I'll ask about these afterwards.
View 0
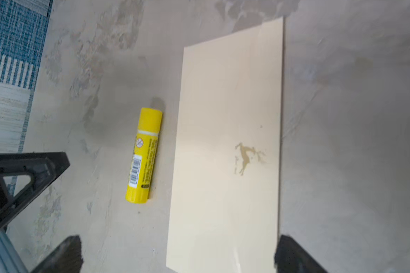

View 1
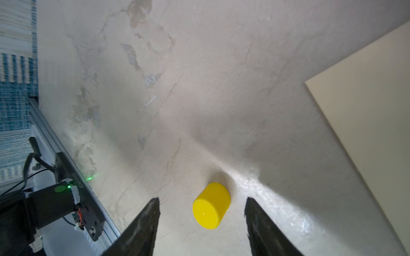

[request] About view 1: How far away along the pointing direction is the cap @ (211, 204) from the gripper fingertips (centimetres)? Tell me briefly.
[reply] Roughly 1.1 cm.
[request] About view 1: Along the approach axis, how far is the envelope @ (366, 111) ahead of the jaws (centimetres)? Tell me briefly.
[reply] Around 1.1 cm to go.
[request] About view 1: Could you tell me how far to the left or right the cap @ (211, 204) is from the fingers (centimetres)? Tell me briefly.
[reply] Maybe 0.8 cm to the right.
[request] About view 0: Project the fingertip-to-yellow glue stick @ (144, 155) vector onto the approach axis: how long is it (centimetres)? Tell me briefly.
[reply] Something like 15.5 cm.
